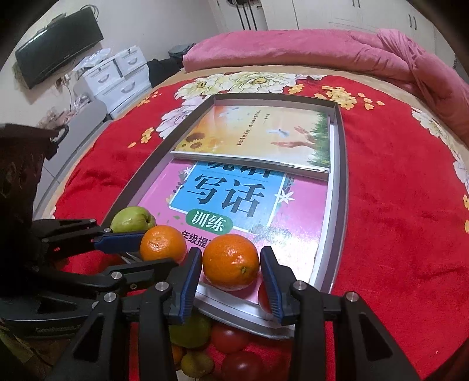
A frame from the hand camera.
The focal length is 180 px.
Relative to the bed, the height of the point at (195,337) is 1 in.
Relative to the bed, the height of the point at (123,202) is 1 in.
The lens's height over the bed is 6 in.
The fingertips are 1 in off the bed.
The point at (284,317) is 3 in above the bed.
